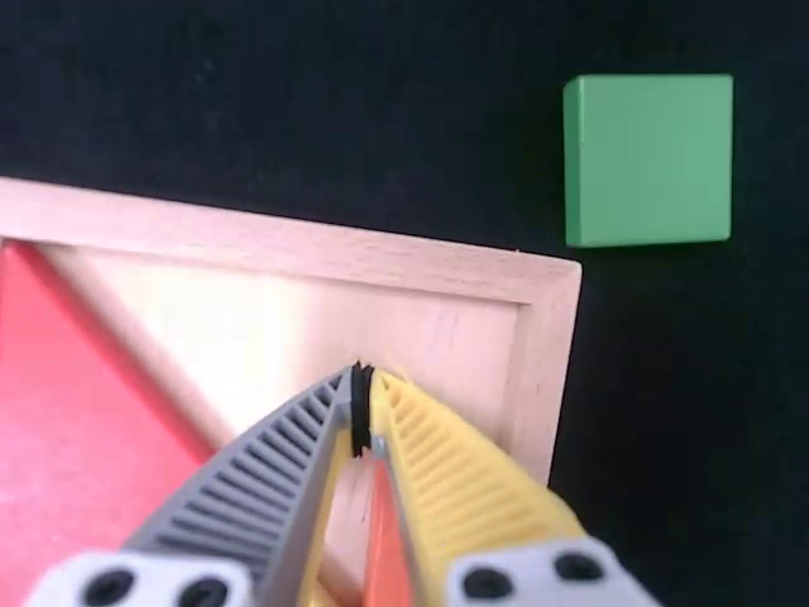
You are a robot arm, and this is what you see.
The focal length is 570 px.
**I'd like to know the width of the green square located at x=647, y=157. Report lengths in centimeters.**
Approx. 3.6 cm.

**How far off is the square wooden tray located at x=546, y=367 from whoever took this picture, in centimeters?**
Approx. 13.5 cm.

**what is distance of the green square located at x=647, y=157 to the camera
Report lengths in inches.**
Approx. 4.9 in.

